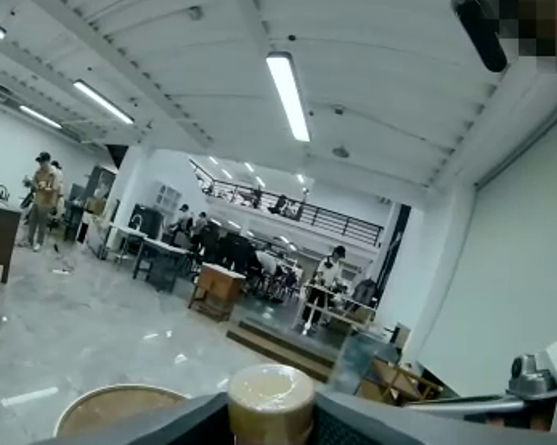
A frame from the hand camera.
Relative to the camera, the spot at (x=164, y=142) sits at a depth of 4.57 meters.
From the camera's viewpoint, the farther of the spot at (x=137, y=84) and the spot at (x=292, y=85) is the spot at (x=137, y=84).
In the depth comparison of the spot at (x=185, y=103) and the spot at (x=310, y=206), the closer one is the spot at (x=185, y=103).
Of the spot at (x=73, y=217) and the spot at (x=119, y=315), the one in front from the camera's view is the spot at (x=119, y=315).
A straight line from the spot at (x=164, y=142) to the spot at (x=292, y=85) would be 3.57 meters long.
